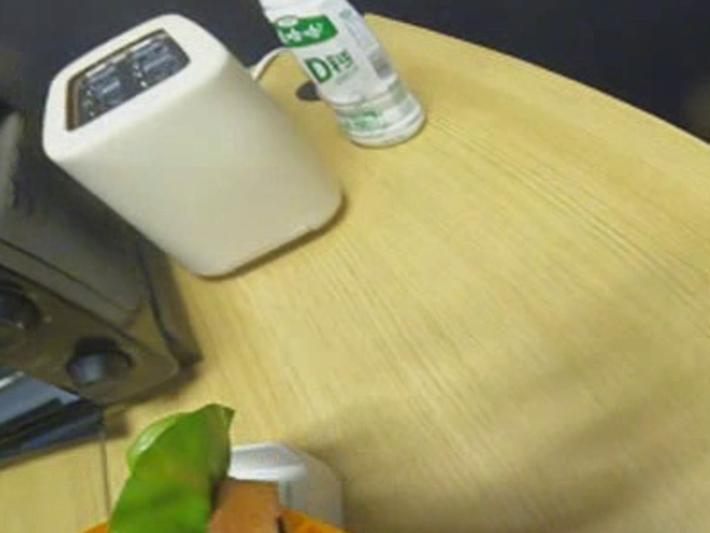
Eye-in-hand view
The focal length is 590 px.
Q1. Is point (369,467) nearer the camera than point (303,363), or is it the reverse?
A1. point (369,467)

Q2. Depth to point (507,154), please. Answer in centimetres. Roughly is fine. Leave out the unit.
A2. 36

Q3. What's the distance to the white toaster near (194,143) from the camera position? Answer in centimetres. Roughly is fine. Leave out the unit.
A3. 29

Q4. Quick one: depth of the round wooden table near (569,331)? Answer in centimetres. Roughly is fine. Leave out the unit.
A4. 28

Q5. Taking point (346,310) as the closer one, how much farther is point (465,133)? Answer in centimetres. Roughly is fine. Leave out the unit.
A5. 6

